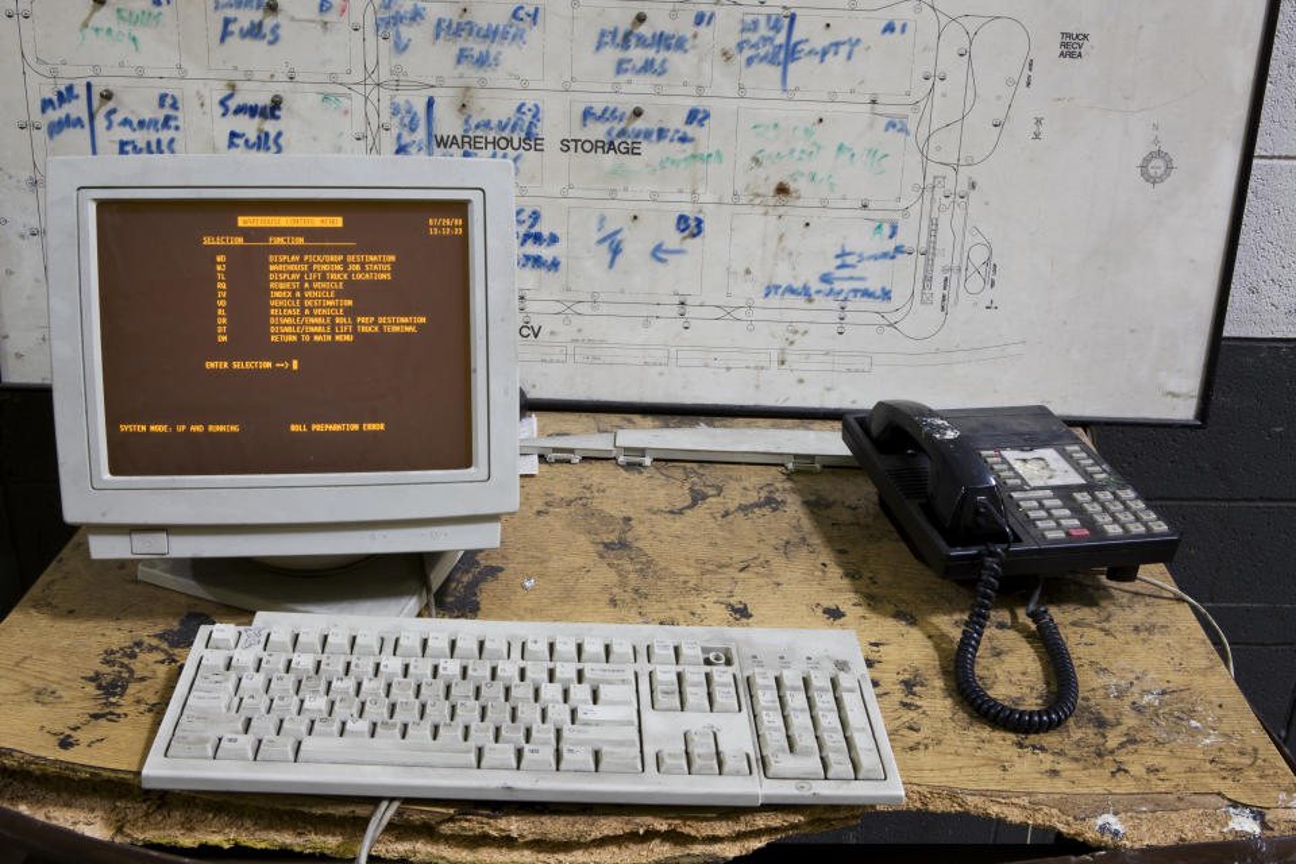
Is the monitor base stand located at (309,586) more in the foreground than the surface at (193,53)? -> Yes
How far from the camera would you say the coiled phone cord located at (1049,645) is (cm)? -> It's about 97.2 cm away.
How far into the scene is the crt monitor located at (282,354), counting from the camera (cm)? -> 93.3 cm, roughly.
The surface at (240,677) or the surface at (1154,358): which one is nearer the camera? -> Pretty sure it's the surface at (240,677).
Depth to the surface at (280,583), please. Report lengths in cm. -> 99.5 cm from the camera.
